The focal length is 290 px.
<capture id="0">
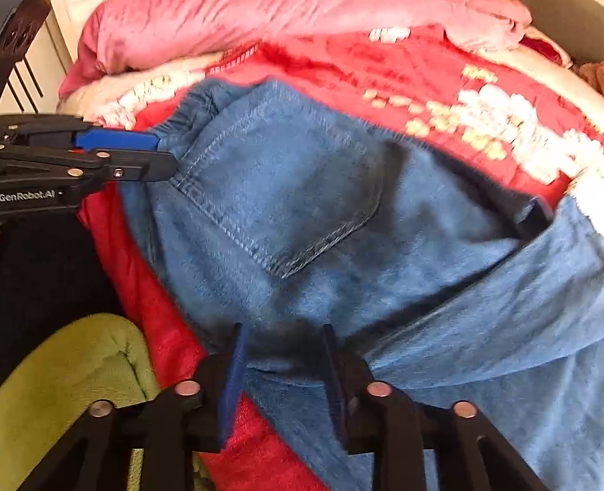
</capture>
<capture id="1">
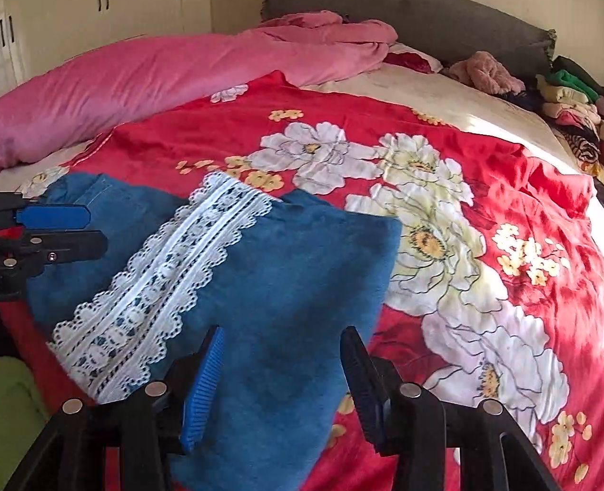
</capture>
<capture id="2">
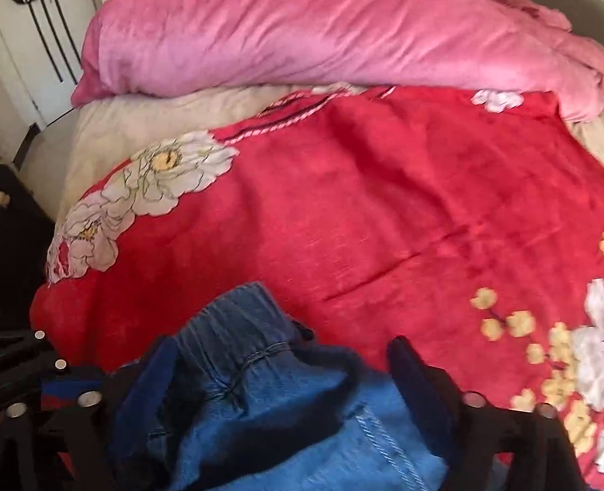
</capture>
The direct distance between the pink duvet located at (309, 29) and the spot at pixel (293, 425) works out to 357 mm.
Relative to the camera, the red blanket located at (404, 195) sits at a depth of 212 mm.
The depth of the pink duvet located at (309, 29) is 266 mm.
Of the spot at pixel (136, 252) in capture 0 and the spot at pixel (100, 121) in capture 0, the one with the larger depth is the spot at pixel (100, 121) in capture 0.
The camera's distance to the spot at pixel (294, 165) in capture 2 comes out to 243 mm.
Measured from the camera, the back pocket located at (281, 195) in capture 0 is 164 mm away.
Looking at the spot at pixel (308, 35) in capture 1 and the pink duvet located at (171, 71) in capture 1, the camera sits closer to the pink duvet located at (171, 71) in capture 1.
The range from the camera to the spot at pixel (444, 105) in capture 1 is 731 mm.
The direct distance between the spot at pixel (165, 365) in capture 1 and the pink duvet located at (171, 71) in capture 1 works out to 594 mm.
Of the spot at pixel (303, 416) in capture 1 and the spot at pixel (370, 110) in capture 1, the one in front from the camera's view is the spot at pixel (303, 416) in capture 1.
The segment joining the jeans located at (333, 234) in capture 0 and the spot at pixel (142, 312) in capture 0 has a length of 116 mm.
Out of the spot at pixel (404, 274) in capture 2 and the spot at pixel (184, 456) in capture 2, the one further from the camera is the spot at pixel (404, 274) in capture 2.
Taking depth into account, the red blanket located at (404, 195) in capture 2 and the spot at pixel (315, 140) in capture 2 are 102 mm apart.
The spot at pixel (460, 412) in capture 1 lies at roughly 68 mm from the camera.
